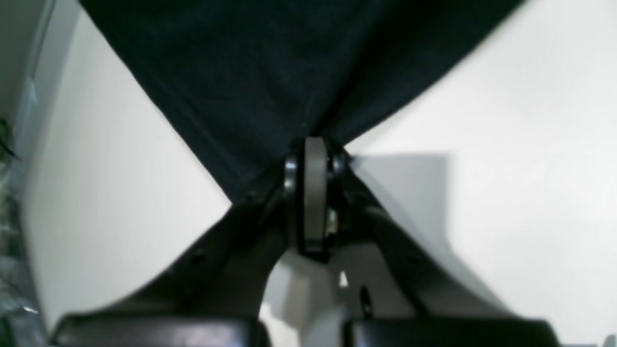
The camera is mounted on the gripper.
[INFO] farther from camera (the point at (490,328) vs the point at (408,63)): point at (408,63)
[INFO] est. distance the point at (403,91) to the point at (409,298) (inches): 5
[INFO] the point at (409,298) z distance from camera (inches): 2
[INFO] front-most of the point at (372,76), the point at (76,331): point at (76,331)
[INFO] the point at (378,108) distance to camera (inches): 6
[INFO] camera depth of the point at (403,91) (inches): 6
